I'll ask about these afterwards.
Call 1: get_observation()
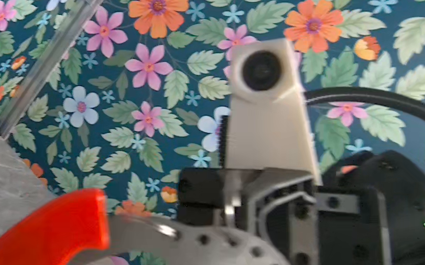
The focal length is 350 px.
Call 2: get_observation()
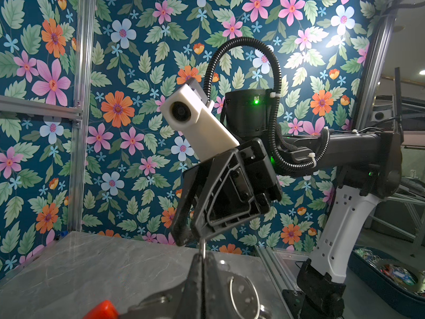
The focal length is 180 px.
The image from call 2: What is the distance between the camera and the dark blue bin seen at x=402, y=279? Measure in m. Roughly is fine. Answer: ~0.61 m
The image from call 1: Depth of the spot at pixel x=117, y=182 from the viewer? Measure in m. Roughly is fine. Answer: ~0.77 m
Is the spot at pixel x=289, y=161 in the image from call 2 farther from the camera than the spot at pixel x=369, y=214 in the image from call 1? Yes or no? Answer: Yes
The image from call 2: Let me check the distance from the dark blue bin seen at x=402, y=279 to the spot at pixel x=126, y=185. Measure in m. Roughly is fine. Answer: ~1.01 m
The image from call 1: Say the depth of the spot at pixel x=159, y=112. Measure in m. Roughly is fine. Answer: ~0.75 m
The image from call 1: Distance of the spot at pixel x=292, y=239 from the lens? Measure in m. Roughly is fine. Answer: ~0.19 m
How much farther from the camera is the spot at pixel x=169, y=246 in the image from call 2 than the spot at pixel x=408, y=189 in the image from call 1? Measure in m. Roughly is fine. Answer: 0.39 m
